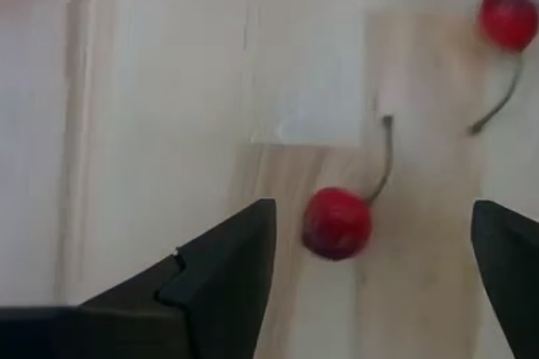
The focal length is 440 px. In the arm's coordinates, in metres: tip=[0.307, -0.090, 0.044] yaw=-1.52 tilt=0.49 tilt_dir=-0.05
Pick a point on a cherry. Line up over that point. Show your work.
Cherry: pixel (338, 220)
Spot straight below the gripper: (364, 216)
Error right in the image ≈ -0.008 m
Error up in the image ≈ -0.002 m
Image right, in the arm's axes = (cos(yaw), sin(yaw)) = (cos(-1.52), sin(-1.52)) = (0.051, -0.999)
Image up, in the arm's axes = (-sin(yaw), cos(yaw)) = (0.999, 0.051)
Move = error right × image right + error up × image up = -0.008 × (0.051, -0.999) + (-0.002) × (0.999, 0.051) = (-0.002, 0.008) m
Target = tip + move = (0.307, -0.090) + (-0.002, 0.008) = (0.305, -0.082) m
Distance to move = √((-0.002)² + 0.008²) = 0.008 m
Lined up before the move (within 0.02 m)? 0.008 < 0.02, so yes
